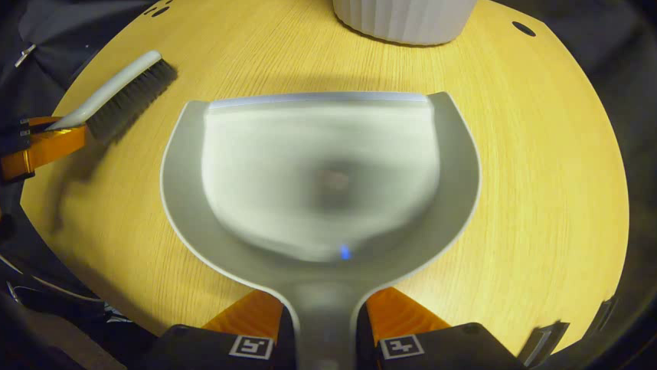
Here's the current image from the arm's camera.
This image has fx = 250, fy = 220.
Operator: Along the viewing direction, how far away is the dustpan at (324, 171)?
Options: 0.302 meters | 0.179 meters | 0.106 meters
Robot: 0.179 meters
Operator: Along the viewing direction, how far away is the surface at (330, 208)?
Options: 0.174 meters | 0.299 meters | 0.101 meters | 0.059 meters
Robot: 0.174 meters
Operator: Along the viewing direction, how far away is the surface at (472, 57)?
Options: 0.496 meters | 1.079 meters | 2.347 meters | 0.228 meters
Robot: 0.228 meters
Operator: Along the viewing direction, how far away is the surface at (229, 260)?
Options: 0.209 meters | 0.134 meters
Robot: 0.134 meters
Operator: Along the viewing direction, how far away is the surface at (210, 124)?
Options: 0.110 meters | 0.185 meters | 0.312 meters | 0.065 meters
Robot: 0.185 meters
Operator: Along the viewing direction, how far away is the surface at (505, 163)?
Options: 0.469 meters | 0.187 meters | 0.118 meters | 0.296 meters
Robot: 0.187 meters
